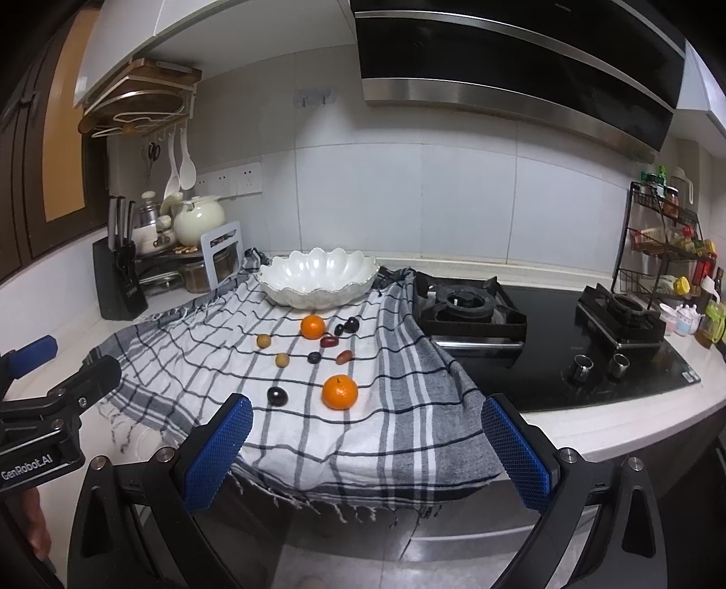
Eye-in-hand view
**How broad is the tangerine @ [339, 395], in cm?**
4.6 centimeters

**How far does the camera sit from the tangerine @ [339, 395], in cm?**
33.5 centimeters

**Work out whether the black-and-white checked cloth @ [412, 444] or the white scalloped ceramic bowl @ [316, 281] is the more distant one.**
The white scalloped ceramic bowl

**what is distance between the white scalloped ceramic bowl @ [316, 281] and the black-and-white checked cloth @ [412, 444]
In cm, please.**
51.3 centimeters

